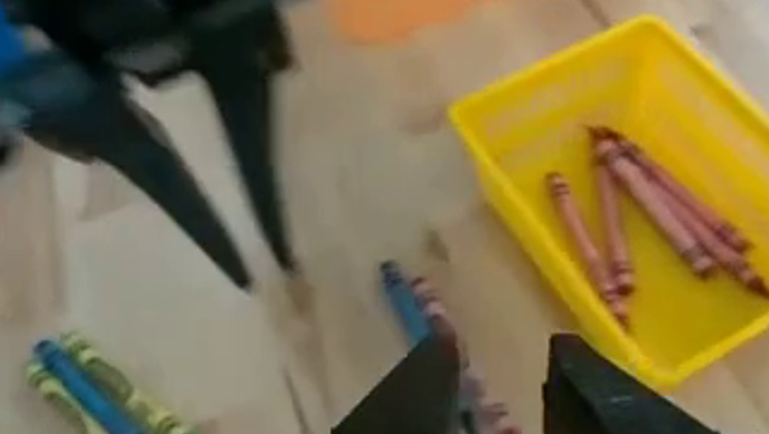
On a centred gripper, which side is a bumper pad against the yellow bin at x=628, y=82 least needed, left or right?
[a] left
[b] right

a

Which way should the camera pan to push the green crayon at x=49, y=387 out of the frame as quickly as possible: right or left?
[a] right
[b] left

a

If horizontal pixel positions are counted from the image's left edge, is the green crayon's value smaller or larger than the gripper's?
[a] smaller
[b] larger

a

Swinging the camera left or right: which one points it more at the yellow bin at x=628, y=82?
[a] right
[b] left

a

